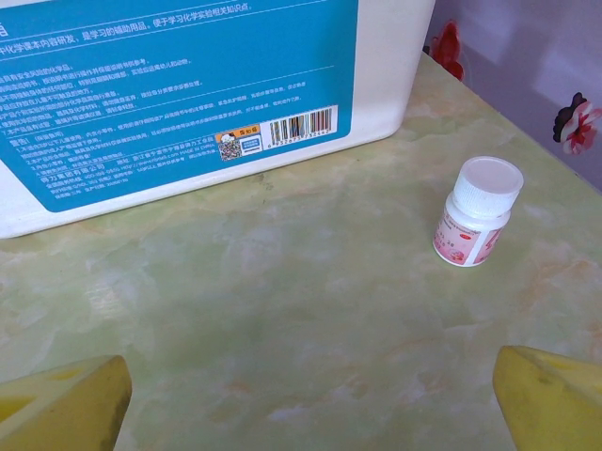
fingertip-to-blue sticker @ x=128, y=96 distance: 15.0cm
